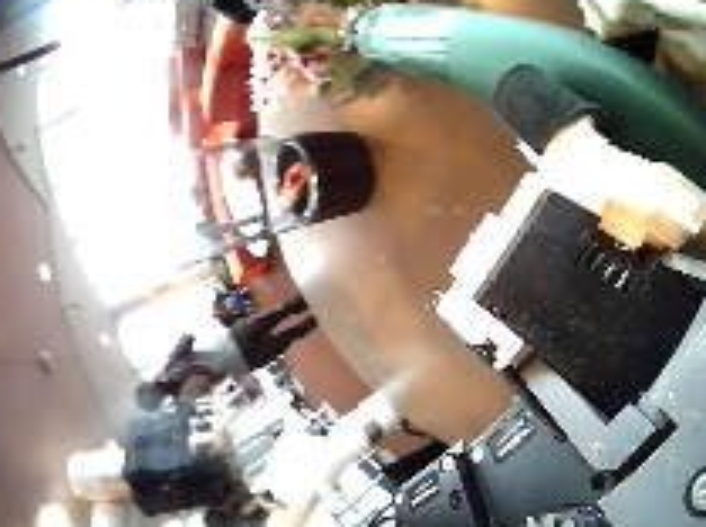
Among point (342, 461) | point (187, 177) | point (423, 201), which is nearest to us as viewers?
point (187, 177)

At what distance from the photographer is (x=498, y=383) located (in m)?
0.270

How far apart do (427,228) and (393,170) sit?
0.268 feet

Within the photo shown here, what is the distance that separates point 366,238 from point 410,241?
0.084 m

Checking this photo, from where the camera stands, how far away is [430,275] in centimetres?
31.1

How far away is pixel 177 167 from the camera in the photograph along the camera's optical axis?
20.1 cm

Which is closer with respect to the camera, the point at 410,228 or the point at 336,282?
the point at 410,228

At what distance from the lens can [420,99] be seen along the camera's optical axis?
0.791 feet

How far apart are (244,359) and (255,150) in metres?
1.635

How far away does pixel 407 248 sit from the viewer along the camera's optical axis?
327 millimetres

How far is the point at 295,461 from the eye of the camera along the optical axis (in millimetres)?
449

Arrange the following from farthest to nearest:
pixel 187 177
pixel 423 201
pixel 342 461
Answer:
pixel 342 461
pixel 423 201
pixel 187 177

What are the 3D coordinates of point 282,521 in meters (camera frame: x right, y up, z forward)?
(-0.161, -0.511, 0.350)

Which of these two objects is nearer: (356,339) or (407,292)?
(407,292)

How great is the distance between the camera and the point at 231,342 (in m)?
1.556

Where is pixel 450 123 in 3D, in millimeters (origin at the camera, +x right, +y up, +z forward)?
(92, 140, 226)

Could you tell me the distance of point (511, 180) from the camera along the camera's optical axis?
199 millimetres

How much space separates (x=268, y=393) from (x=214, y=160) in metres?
5.121

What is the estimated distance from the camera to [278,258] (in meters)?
2.851

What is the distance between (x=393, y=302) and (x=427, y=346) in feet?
0.276

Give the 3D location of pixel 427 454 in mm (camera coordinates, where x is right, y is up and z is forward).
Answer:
(188, -499, 542)

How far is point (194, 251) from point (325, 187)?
155mm

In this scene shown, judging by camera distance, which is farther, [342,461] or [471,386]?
[342,461]
